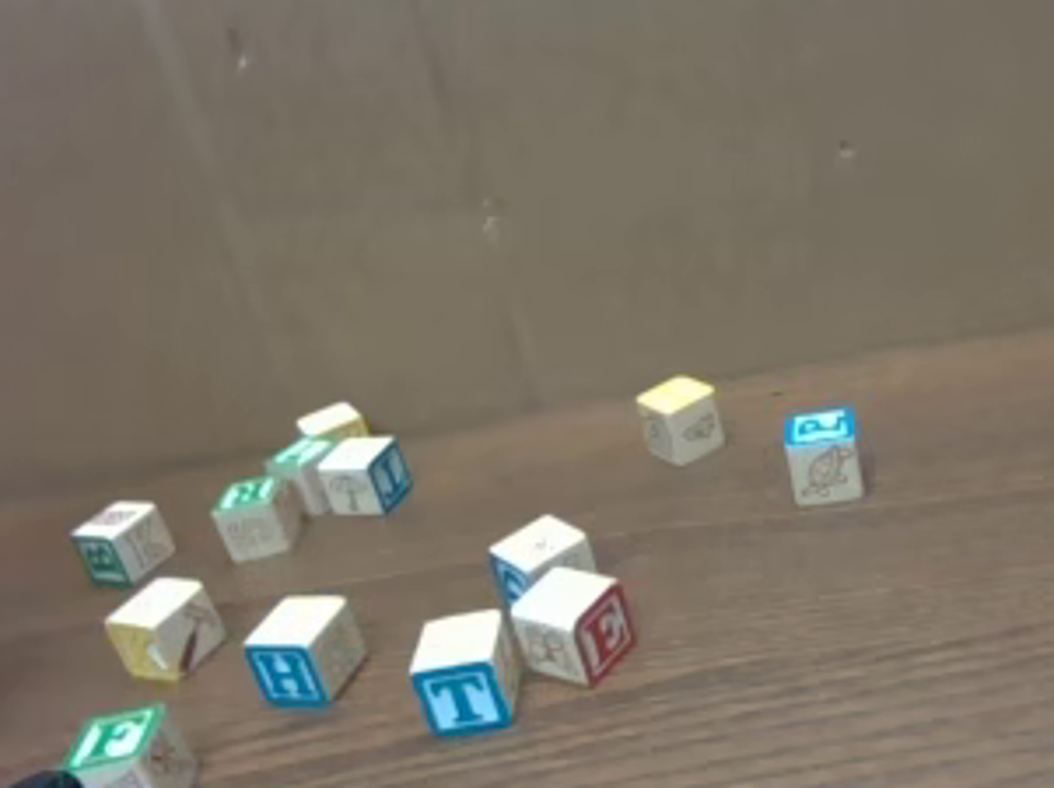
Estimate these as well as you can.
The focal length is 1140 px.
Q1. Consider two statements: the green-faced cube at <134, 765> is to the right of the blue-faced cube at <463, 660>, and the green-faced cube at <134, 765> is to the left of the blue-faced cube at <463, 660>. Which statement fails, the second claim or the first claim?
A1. the first claim

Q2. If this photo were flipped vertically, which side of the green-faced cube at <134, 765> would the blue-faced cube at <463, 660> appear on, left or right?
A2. right

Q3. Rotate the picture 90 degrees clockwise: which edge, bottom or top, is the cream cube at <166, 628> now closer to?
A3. top

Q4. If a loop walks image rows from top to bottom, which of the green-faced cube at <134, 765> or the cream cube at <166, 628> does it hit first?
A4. the cream cube

